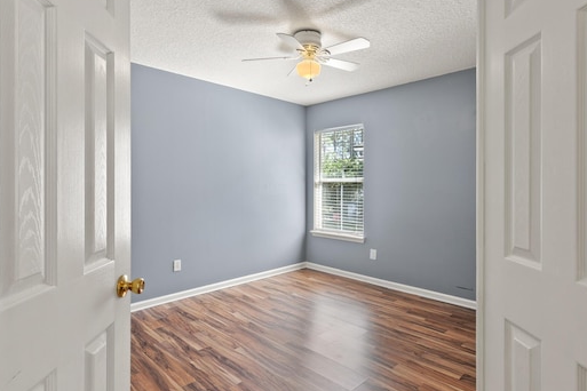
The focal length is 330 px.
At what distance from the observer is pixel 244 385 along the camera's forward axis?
2.08 meters

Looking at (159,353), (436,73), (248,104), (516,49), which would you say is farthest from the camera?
(248,104)

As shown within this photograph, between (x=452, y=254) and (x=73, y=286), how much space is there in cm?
351

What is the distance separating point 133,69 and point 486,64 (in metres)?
3.36

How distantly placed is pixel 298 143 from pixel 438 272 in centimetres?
263

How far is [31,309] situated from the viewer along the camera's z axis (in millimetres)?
652

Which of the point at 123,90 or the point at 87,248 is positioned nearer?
the point at 87,248

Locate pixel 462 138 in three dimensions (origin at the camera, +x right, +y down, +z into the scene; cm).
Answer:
(182, -61, 336)

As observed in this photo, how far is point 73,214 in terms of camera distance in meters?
0.79

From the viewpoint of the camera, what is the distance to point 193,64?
3357 millimetres

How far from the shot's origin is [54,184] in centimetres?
73

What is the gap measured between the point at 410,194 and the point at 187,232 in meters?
2.63

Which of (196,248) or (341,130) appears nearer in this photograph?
(196,248)

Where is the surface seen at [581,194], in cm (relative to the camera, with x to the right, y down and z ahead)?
(66, 0, 70)

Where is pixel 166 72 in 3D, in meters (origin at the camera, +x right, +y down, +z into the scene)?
(-1.35, -1.33, 3.59)

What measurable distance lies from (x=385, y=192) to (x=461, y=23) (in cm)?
210

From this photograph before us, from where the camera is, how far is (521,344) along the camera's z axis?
896mm

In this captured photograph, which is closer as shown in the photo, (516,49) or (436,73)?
(516,49)

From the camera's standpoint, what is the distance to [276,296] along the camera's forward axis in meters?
3.74

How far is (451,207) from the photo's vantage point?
3.48 meters

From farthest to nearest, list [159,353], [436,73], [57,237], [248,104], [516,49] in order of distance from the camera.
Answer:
[248,104]
[436,73]
[159,353]
[516,49]
[57,237]

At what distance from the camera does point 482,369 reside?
107 centimetres

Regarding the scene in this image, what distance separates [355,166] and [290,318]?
2.23 m
